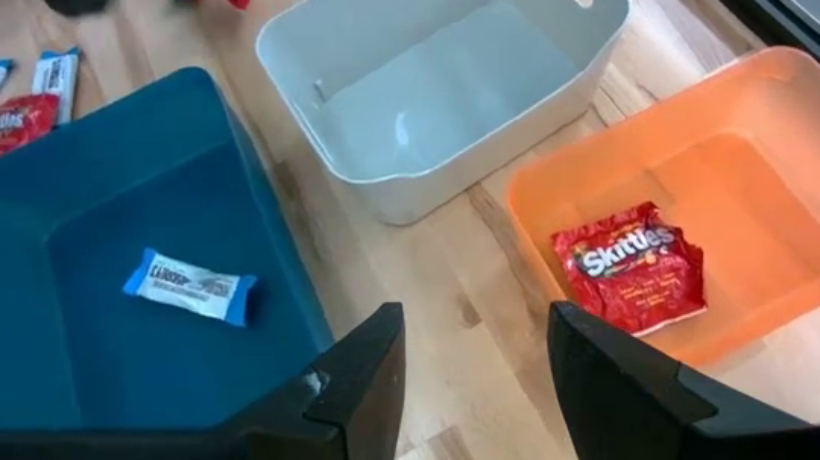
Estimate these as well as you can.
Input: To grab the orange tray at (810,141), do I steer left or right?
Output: To grasp the orange tray at (810,141), the jaws have to slide right.
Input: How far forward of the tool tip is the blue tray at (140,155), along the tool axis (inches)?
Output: The approach-axis offset between the TCP and the blue tray at (140,155) is 9.9 inches.
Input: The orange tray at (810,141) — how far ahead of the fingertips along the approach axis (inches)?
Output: Ignoring sideways offset, the orange tray at (810,141) is ahead of the fingertips along the gripper's pointing direction by 7.4 inches.
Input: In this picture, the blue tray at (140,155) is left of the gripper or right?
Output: From the hand's current position, the blue tray at (140,155) is to the left.
